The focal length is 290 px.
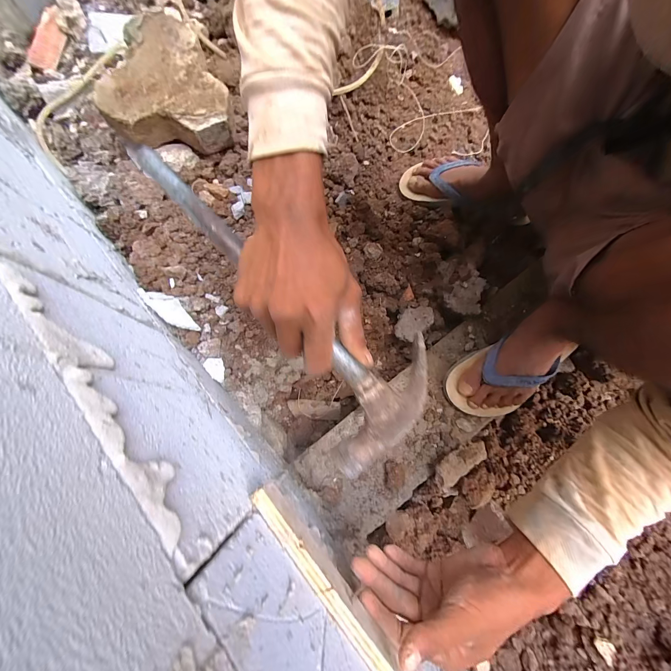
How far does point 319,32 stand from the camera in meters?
0.20

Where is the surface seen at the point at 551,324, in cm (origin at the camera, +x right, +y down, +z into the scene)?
(32.7, -1.7, 44.0)

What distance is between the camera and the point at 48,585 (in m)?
0.09

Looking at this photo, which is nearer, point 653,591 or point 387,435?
point 387,435

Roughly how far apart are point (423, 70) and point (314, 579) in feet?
3.22

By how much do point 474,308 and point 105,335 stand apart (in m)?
0.52

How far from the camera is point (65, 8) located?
595 mm

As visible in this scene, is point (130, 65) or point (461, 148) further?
point (461, 148)

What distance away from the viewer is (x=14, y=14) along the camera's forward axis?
0.63 m

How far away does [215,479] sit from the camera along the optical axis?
0.715 feet

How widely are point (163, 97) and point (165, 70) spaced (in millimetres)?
47

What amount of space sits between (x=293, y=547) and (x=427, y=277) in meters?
0.45

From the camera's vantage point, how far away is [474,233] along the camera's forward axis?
23.87 inches

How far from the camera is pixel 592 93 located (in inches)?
11.98

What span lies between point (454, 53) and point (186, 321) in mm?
894

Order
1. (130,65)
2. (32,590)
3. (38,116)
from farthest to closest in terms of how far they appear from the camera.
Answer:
(38,116) > (130,65) > (32,590)

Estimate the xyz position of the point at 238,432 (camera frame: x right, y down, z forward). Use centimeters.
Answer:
(-11.4, 11.3, 34.0)

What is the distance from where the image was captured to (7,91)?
53.8 centimetres

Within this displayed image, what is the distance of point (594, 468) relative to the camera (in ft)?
0.94

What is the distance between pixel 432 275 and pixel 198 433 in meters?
0.45

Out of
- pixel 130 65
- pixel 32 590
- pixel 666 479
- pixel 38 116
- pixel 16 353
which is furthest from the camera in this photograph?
pixel 38 116

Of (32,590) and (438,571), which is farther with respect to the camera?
(438,571)

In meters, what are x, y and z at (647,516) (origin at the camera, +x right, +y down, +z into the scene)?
(0.281, 0.163, 0.262)
